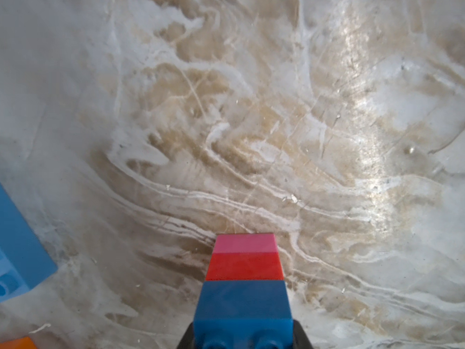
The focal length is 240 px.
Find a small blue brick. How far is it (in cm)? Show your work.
Position in the image: (243, 323)
Opposite edges: (195, 339), (292, 339)
Apparent span = 292 - 195 = 97 px
Physical span ≈ 3.2 cm
Distance from the camera = focal length × physical span / apparent span = 240 × 3.2 / 97 = 7.9 cm
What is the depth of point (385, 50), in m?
0.101
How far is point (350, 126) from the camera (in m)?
0.110
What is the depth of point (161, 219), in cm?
12.7
